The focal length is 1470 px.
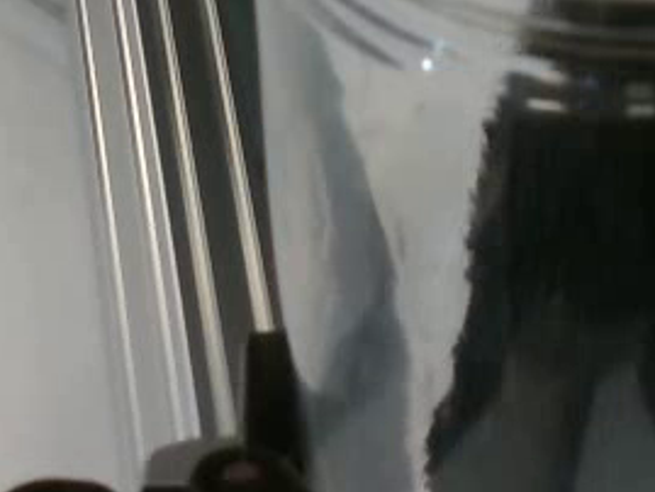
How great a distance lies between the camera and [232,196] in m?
0.669

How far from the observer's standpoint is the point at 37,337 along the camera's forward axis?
67.1 centimetres

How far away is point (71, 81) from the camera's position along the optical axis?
2.403 ft

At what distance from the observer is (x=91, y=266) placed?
0.700 m

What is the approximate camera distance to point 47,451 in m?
0.650

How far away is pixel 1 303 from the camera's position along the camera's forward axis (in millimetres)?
668

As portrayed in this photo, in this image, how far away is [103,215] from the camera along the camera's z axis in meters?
0.684
